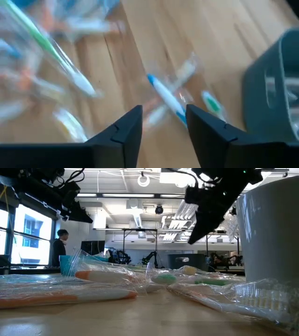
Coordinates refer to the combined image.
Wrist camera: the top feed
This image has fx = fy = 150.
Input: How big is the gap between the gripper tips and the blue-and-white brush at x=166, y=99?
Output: ~9.9cm.
